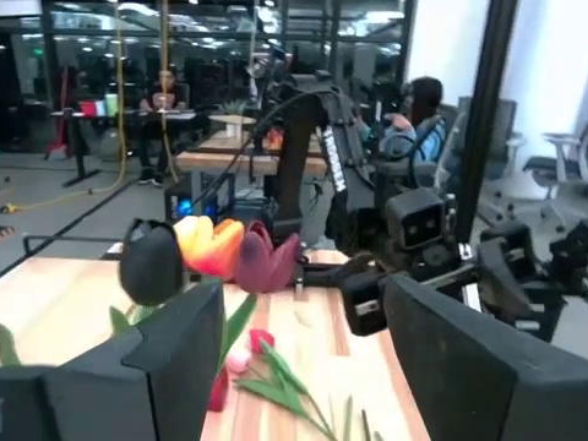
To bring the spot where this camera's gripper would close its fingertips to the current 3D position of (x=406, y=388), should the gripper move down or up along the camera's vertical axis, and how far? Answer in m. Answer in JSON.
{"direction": "down", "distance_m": 0.217}

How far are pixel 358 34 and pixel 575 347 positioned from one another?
3653 millimetres

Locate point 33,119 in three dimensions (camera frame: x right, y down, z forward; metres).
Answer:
(-3.097, -1.202, 4.518)

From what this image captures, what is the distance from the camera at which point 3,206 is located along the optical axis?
3331 millimetres

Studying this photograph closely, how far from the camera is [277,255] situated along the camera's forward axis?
25.8 centimetres

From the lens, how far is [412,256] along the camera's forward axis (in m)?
0.396

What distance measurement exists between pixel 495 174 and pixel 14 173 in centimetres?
505.0

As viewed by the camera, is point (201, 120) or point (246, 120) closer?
point (246, 120)

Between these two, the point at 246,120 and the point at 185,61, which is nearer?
the point at 246,120

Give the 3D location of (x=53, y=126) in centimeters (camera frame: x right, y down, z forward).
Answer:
(-288.7, -112.3, 457.3)

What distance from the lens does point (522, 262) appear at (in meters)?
0.394

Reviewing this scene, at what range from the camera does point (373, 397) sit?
543mm

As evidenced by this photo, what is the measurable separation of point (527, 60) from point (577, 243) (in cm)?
350.5

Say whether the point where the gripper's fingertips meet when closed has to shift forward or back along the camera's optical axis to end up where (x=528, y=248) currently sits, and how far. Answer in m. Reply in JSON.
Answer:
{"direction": "forward", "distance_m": 0.272}

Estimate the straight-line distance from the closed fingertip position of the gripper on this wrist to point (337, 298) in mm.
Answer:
695

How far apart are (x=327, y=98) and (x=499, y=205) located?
3.662 meters

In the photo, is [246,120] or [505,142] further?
[505,142]

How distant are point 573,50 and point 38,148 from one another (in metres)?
5.652

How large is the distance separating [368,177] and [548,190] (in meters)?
3.805

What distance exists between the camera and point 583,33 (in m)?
3.489

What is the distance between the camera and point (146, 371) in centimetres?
5.7

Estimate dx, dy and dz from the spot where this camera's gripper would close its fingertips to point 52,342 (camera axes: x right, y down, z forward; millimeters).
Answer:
(-250, 104, 275)

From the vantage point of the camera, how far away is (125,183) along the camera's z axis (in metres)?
4.083

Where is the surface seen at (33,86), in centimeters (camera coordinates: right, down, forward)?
(-300.6, -154.9, 438.5)

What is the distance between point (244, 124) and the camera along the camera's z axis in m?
2.527

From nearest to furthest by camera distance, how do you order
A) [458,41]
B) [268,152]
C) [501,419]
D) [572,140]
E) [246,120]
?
[501,419] → [268,152] → [246,120] → [572,140] → [458,41]

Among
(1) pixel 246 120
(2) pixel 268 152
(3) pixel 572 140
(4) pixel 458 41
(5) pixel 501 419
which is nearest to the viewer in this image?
(5) pixel 501 419
